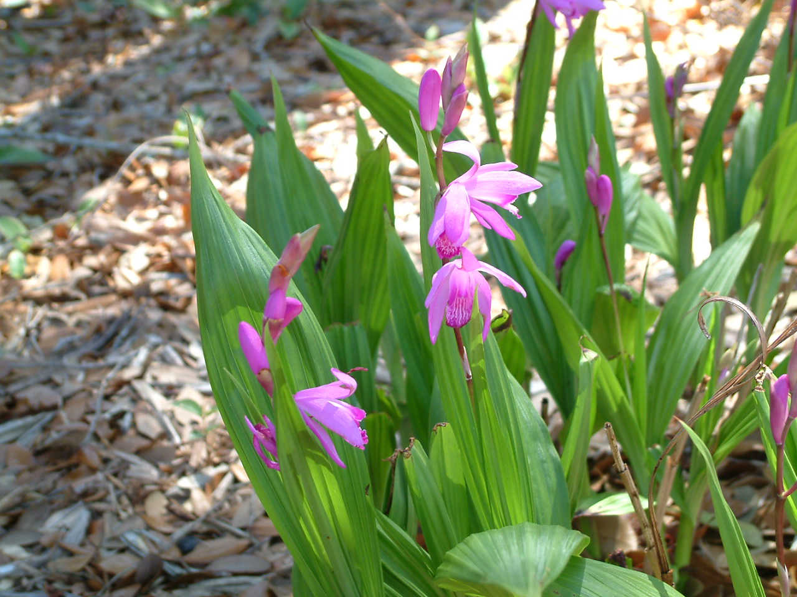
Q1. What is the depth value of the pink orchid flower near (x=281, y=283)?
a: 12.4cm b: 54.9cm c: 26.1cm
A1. b: 54.9cm

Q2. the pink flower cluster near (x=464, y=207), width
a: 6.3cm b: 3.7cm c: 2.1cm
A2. a: 6.3cm

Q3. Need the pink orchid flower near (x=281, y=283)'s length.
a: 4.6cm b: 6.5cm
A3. b: 6.5cm

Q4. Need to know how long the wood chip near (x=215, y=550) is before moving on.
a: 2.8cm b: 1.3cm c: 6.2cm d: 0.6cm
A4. c: 6.2cm

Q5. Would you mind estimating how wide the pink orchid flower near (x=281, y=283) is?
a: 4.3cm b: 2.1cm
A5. b: 2.1cm

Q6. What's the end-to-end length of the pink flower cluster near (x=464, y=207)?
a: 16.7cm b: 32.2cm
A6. a: 16.7cm

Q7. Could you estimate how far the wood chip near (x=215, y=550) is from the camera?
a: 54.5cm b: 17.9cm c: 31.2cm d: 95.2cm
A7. d: 95.2cm

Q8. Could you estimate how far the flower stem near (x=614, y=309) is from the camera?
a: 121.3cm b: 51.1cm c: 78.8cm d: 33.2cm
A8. c: 78.8cm

